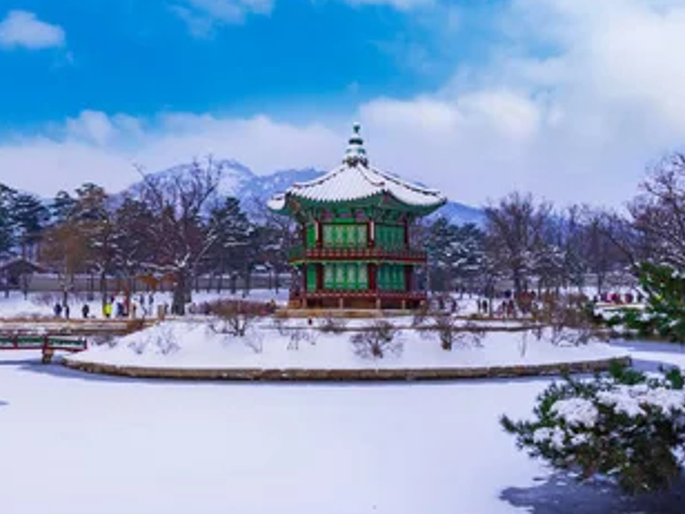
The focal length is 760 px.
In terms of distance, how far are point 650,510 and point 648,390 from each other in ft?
4.67

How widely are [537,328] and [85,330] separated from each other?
65.1ft

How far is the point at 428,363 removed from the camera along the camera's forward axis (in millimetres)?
21291

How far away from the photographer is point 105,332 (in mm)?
31799

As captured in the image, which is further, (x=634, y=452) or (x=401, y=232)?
(x=401, y=232)

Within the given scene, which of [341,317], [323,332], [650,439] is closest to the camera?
[650,439]

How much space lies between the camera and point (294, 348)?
22207 mm

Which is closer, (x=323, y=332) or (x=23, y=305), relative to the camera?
(x=323, y=332)

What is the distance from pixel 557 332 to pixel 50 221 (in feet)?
213

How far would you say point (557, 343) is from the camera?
23923mm

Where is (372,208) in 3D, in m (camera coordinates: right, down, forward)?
(1.30, -2.13, 33.03)

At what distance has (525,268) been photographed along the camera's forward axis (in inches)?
2096

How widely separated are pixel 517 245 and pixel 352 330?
29143mm

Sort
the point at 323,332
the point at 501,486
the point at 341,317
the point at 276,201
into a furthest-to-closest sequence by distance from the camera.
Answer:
the point at 276,201, the point at 341,317, the point at 323,332, the point at 501,486

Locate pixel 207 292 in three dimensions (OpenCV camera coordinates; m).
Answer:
(-11.82, 3.12, 67.25)

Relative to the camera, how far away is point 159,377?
22.0 metres

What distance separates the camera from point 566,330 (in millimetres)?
24287

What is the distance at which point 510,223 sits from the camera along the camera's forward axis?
54597 mm

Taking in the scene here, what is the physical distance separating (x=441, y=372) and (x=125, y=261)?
4163 centimetres

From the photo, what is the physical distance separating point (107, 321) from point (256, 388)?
72.6 ft

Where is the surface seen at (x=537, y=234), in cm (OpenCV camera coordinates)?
(1414, -162, 5505)

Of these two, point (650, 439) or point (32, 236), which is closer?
point (650, 439)

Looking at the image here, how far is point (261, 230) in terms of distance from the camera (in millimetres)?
63917
